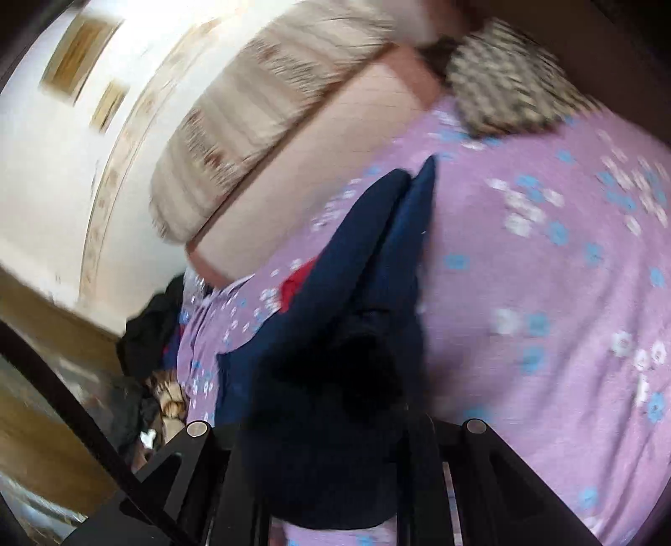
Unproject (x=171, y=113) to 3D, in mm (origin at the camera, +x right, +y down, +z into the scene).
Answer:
(-484, -536, 524)

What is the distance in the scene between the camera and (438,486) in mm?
44

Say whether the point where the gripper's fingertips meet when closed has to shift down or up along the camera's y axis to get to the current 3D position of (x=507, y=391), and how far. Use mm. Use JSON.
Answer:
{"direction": "down", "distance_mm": 48}

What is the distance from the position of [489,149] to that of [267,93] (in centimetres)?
41.9

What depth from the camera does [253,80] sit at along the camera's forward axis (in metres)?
0.394

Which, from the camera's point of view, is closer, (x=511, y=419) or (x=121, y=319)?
(x=511, y=419)

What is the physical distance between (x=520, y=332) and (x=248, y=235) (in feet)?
1.851

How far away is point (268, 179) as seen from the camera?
49.9 centimetres

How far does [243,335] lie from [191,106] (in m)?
0.675

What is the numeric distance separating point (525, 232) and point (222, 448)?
0.977 ft

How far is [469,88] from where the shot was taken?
0.259 meters

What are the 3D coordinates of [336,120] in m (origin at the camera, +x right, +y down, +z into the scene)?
(0.009, -0.337, 0.429)

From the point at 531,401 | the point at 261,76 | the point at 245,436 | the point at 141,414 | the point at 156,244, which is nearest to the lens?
the point at 245,436

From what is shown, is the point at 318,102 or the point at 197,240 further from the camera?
the point at 197,240

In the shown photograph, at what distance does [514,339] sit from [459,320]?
0.062 m

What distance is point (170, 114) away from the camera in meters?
0.525

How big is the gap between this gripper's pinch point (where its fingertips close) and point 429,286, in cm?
18.4

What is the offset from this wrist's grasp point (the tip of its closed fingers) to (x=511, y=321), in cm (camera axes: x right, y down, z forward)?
(16.3, -0.9, 6.5)

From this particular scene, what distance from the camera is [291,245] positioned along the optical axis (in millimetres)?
540

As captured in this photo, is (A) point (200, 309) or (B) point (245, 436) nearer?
(B) point (245, 436)

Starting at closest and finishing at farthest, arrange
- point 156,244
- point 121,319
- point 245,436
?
point 245,436 → point 156,244 → point 121,319

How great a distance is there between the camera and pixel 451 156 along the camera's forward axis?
31.5 centimetres

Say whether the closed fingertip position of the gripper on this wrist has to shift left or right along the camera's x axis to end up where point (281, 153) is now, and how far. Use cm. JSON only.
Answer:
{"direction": "left", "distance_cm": 10.6}

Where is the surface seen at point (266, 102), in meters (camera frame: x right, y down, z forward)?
(-0.132, -0.374, 0.399)

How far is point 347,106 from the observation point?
16.24 inches

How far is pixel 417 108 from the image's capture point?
412mm

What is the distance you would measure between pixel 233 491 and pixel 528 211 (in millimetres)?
318
